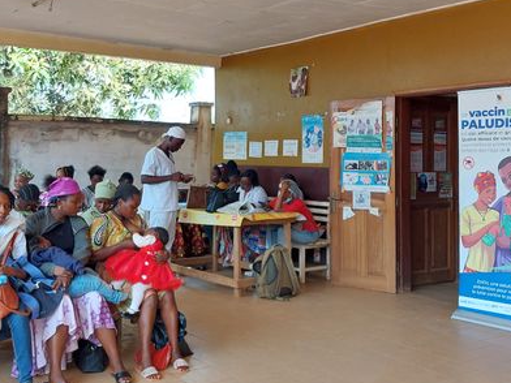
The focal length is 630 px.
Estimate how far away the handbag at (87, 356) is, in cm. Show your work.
Opposite edges: (71, 356), (107, 356)
Real span ~ 22.1 cm
Apparent span = 107 - 71 = 36 px
Depth = focal length * real span / apparent span = 630 * 22.1 / 36 = 386.8 cm
